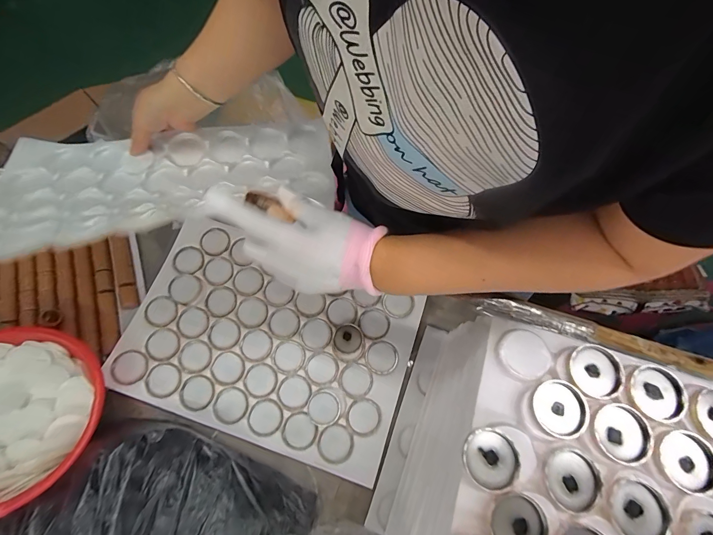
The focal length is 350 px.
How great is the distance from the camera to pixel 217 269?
0.603m

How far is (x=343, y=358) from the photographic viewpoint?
1.819 feet

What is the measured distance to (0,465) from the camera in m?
0.438

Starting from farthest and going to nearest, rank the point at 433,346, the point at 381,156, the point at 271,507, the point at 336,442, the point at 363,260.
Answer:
the point at 433,346, the point at 336,442, the point at 271,507, the point at 363,260, the point at 381,156

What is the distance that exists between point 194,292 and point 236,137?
264 millimetres

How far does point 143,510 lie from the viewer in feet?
1.343

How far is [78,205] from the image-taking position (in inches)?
17.15

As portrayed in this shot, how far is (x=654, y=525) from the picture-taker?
0.970ft

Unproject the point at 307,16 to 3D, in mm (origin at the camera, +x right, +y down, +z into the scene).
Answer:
(-29, -149, 207)

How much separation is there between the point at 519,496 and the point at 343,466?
0.272m

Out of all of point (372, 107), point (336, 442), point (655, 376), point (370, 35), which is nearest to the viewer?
point (370, 35)

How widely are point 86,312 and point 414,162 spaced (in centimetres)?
61.8

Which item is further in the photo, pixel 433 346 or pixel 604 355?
pixel 433 346

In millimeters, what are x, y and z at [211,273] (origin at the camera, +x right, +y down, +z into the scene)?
(-249, 11, 601)

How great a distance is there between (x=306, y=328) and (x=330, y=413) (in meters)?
0.136

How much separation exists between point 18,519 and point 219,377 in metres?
0.262

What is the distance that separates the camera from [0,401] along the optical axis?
1.556 ft

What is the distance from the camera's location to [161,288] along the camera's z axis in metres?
0.581

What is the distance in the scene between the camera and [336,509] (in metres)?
0.502

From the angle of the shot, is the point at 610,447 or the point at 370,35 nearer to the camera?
the point at 370,35

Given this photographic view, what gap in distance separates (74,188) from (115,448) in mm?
345

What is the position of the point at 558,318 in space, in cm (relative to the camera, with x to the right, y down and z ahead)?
(34.9, 8.7, 60.2)

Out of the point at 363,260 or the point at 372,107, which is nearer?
the point at 372,107
